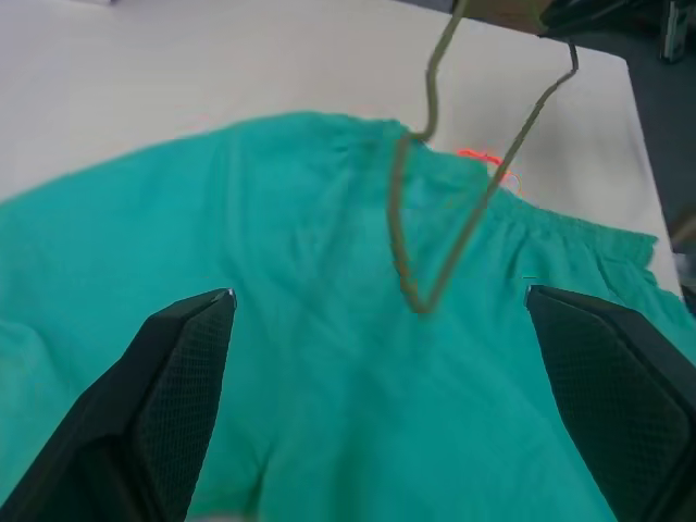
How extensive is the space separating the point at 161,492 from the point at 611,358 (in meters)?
0.075

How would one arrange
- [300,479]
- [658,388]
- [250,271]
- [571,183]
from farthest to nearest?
[571,183] > [250,271] > [300,479] > [658,388]

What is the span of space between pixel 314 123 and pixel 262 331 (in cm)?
17.7

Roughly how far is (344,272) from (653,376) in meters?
0.194

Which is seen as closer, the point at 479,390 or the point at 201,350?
the point at 201,350

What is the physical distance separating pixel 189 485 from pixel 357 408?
13.5 cm

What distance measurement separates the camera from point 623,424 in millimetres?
69

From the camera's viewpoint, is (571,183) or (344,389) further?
(571,183)

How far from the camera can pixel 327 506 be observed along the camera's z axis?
175mm

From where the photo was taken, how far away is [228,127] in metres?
0.315

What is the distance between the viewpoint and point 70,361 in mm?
200

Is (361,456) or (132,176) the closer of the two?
(361,456)

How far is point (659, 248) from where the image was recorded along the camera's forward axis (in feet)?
1.049

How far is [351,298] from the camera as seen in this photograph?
0.786 ft

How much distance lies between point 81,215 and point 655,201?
1.420 ft

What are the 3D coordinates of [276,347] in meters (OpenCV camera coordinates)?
(-0.036, 0.043, 0.217)

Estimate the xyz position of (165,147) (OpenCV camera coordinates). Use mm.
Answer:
(-126, -80, 295)

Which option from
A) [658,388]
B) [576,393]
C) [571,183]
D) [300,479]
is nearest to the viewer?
[658,388]

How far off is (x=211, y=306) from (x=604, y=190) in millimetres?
374

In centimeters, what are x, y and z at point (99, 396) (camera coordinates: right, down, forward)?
(-3.6, 1.9, 6.2)

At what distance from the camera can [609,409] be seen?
0.073 meters

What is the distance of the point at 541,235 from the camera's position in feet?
0.963

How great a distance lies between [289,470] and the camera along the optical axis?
182mm
